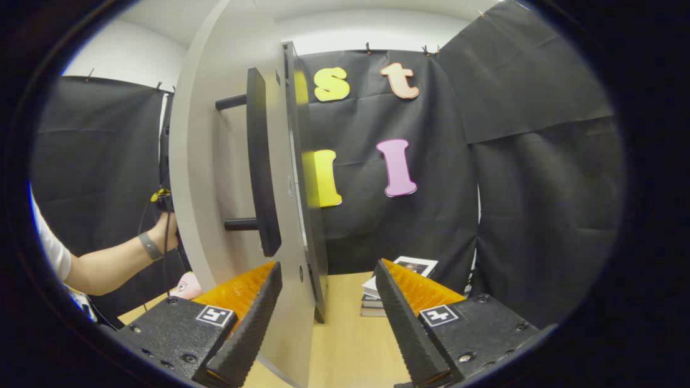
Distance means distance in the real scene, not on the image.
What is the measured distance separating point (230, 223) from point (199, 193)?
1.49 inches

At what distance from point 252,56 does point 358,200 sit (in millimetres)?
811

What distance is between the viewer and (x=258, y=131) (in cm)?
13.0

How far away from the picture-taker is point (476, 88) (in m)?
0.680

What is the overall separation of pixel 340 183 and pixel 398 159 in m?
0.311

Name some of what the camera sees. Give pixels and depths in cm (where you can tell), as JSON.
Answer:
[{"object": "cabinet door", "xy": [219, 194], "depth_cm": 12.6}, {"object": "wooden table", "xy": [350, 344]}]

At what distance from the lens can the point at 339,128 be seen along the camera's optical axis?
93.4 cm

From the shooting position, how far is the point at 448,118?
890mm

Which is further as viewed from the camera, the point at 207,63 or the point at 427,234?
the point at 427,234

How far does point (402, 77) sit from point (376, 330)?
1.284 metres

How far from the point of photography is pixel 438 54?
0.824 m

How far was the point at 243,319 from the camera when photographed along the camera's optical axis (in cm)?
6.7

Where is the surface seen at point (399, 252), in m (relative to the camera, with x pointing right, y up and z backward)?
(0.281, -0.336, -0.953)

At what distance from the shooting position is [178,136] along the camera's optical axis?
0.086 meters

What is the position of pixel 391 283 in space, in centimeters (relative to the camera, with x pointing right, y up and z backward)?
(3.0, -6.3, -11.1)

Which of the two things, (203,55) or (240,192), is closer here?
(203,55)

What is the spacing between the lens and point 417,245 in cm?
94.8

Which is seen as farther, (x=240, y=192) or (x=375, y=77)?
(x=375, y=77)
